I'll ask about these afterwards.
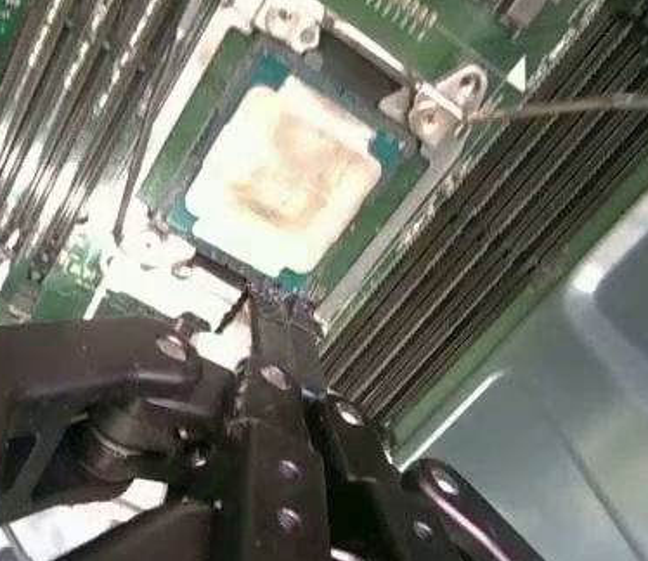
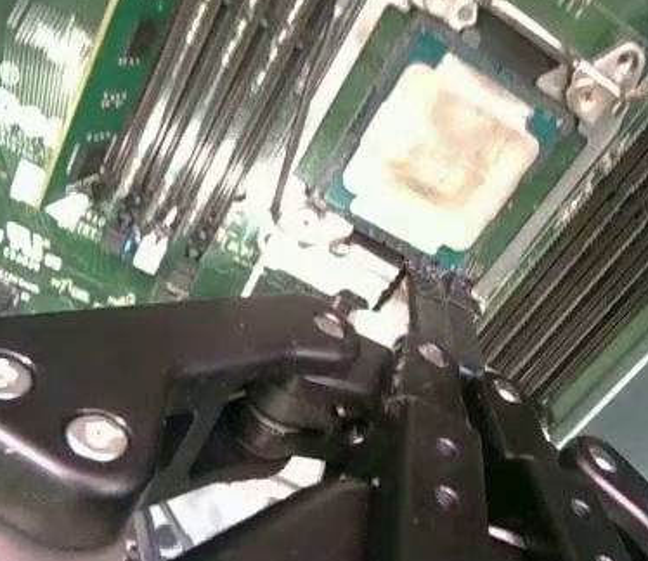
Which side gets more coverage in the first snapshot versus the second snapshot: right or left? right
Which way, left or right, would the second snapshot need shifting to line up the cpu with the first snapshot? left
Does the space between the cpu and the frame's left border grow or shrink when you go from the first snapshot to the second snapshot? grow
